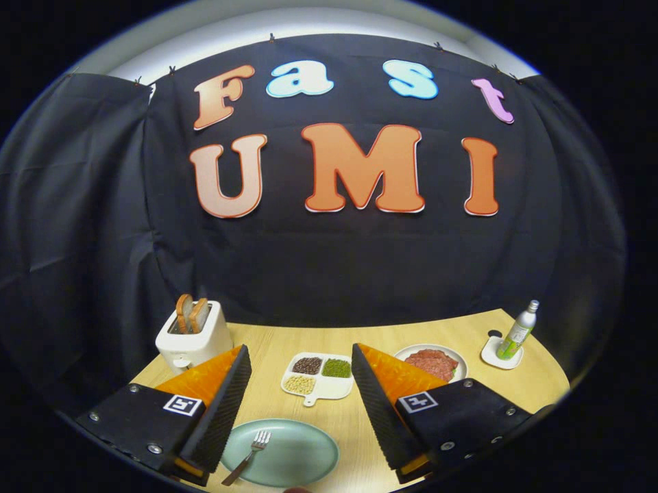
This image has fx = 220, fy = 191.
Query: How far back from the lens is pixel (264, 153) (millimeters)? Digits only.
Result: 640
Query: How far from the camera would you say the wooden worktop at (268, 349) is (millimeters)? Digits only.
Result: 566
Query: Tell me how far into the scene pixel (239, 92) sits, measured from the camera. [millimeters] Digits only.
Result: 577
